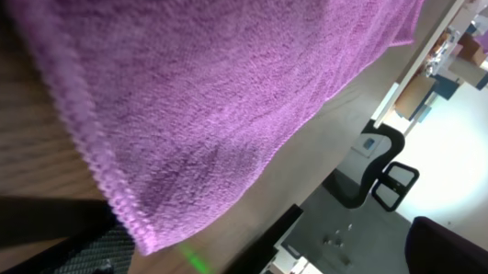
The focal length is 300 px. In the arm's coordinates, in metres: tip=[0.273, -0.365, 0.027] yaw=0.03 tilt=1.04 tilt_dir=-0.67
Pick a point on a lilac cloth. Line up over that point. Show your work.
Lilac cloth: pixel (197, 51)
Where the gripper would land: (194, 173)
Error right in the image ≈ 0.016 m
Error up in the image ≈ 0.045 m
Image right, in the arm's axes = (cos(yaw), sin(yaw)) = (cos(0.03), sin(0.03)) = (1.000, 0.030)
Image up, in the arm's axes = (-sin(yaw), cos(yaw)) = (-0.030, 1.000)
Move = error right * image right + error up * image up = 0.016 * (1.000, 0.030) + 0.045 * (-0.030, 1.000) = (0.015, 0.045) m
Goal = tip + move = (0.273, -0.365) + (0.015, 0.045) = (0.288, -0.320) m
Distance to move = sqrt(0.015^2 + 0.045^2) = 0.047 m
Already lined up (within 0.02 m)? 0.047 >= 0.02, so no
